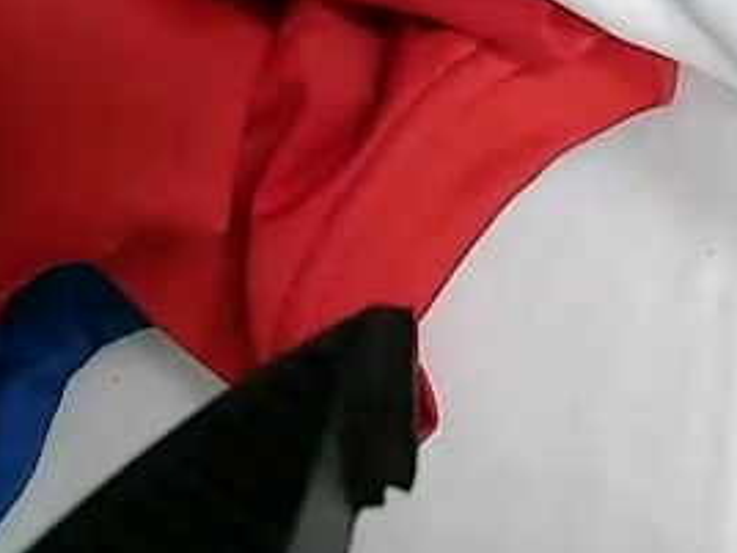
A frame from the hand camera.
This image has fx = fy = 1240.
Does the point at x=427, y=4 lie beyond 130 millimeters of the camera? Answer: Yes
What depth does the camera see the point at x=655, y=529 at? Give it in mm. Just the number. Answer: 259
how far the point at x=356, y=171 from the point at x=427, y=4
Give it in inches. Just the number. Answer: 1.5
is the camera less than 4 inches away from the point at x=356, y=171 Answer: No
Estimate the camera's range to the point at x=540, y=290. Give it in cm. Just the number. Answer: 26.1
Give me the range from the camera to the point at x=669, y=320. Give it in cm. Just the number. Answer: 25.2
